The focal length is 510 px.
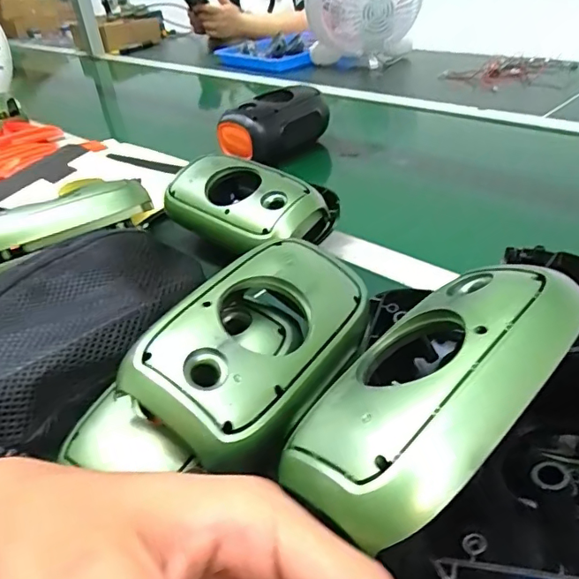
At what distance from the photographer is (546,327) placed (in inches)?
8.43

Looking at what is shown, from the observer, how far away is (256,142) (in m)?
0.668

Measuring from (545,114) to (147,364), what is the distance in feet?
2.493

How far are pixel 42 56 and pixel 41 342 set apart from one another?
67.70 inches

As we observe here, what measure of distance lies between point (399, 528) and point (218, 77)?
1.293m

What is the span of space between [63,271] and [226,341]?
6.87 inches

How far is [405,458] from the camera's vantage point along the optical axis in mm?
185

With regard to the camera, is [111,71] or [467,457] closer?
[467,457]

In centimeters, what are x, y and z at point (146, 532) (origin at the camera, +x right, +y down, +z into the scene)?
(-4.2, 7.1, 14.8)

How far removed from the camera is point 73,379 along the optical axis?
316mm

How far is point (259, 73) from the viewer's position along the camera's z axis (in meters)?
1.241

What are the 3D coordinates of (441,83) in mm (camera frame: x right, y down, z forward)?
(290, -392, 969)

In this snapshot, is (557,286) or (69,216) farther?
(69,216)

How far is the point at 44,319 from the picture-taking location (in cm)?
33.4

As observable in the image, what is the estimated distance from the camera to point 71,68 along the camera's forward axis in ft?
5.308

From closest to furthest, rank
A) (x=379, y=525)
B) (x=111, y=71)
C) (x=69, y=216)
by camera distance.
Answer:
(x=379, y=525) → (x=69, y=216) → (x=111, y=71)

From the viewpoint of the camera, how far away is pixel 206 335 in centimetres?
26.9

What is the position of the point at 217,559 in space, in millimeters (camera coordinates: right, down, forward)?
(-21, 79, 148)

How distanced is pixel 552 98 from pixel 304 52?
0.595m

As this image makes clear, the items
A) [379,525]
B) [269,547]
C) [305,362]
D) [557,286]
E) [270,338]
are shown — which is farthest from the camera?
[270,338]

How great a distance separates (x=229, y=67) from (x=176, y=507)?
1.277 meters

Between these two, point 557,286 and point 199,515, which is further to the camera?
point 557,286

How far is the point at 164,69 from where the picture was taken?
4.783 ft
